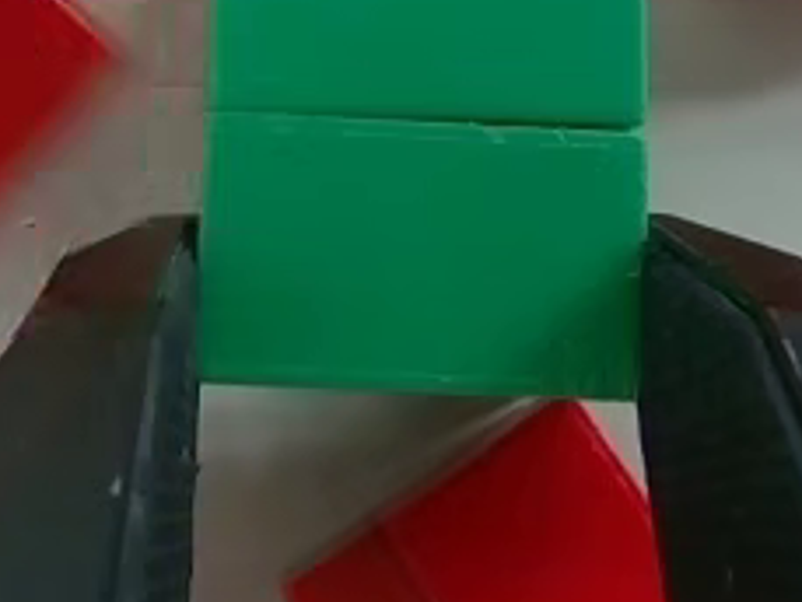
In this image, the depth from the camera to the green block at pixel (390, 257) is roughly 96 mm.
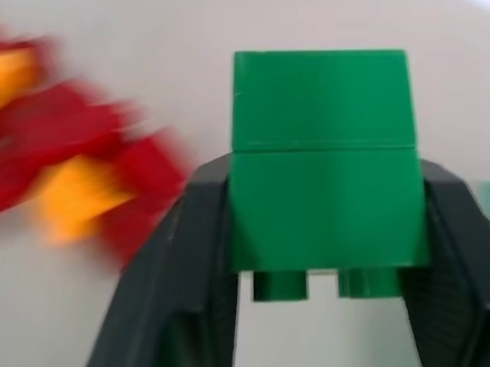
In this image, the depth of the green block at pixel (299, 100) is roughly 77 mm.
